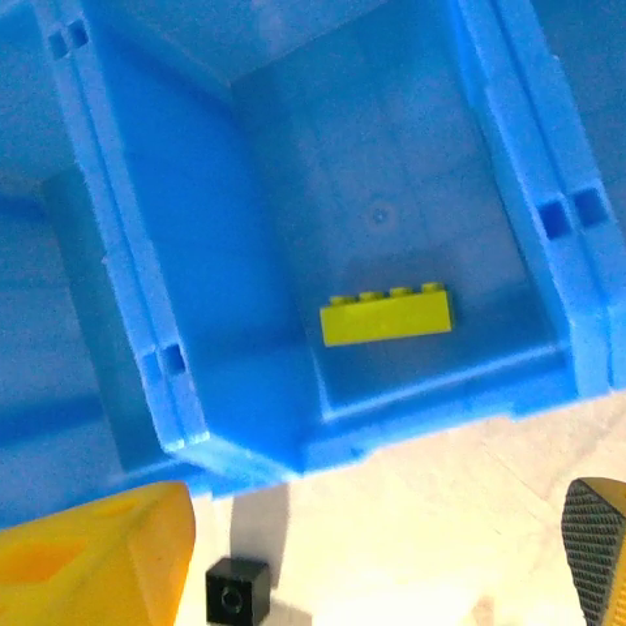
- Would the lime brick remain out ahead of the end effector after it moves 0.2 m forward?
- no
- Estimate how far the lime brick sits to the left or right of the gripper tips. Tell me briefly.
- 0.005 m to the right, roughly.
